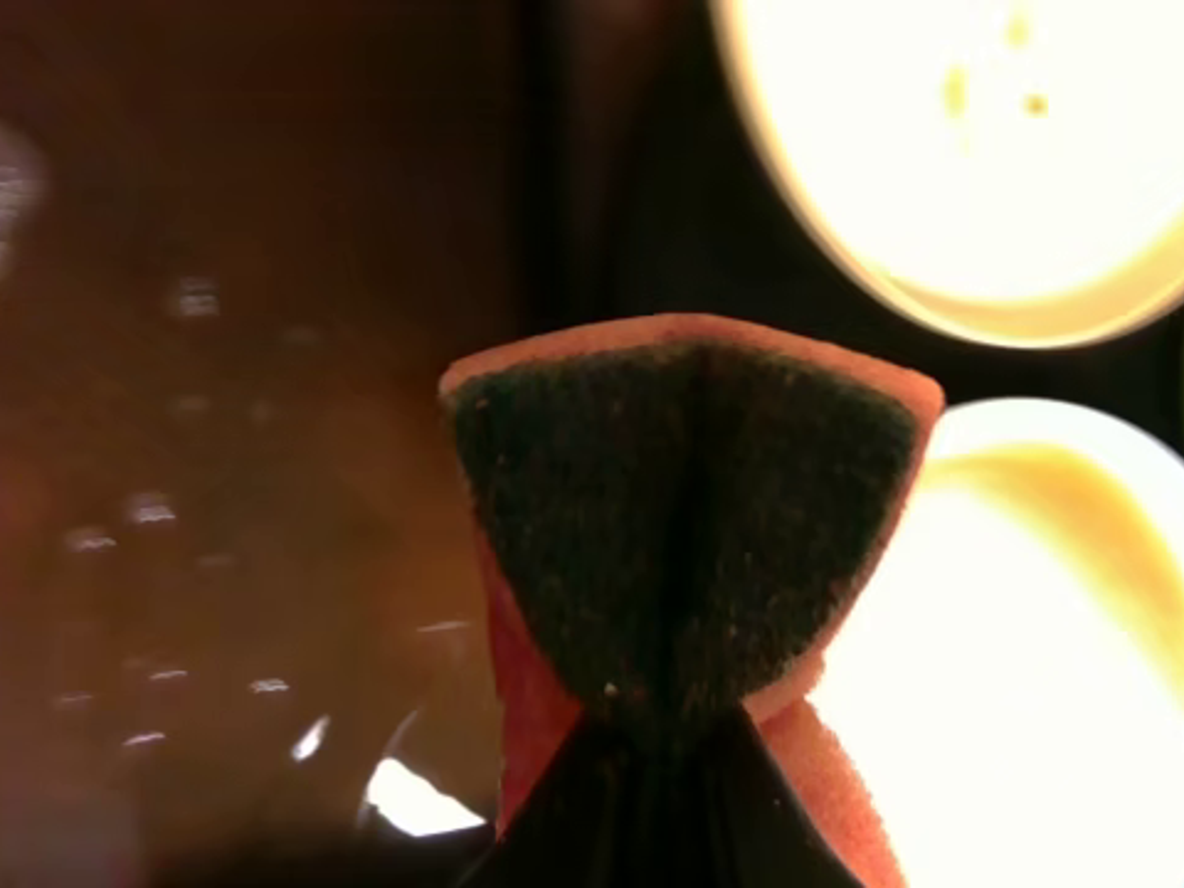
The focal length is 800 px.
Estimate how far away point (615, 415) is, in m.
0.084
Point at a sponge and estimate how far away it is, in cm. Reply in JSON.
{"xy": [689, 445], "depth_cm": 8.5}
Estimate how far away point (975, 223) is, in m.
0.214
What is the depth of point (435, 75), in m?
0.184
